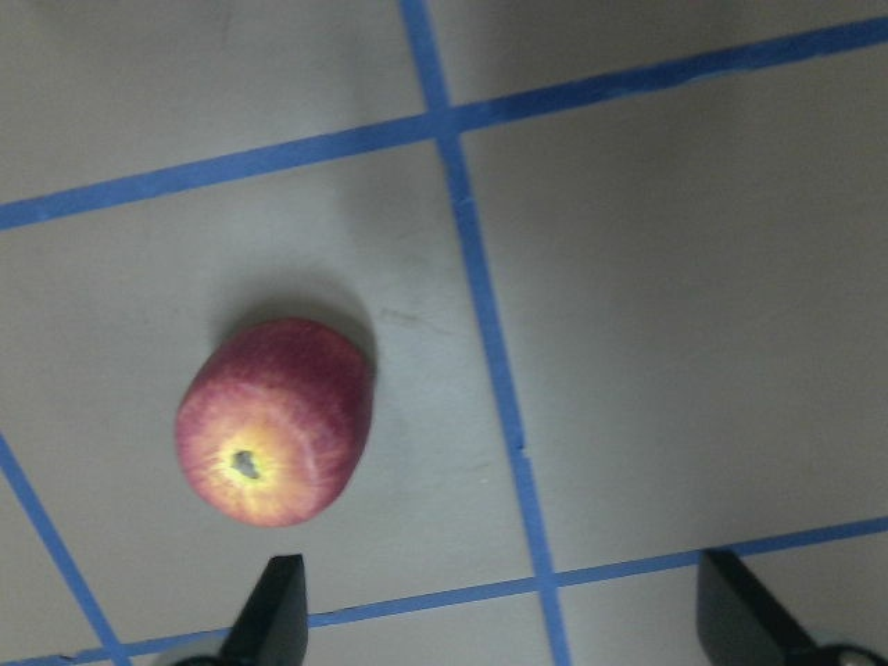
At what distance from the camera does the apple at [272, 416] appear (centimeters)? 23.1 centimeters
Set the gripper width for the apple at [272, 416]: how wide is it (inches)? 2.7 inches
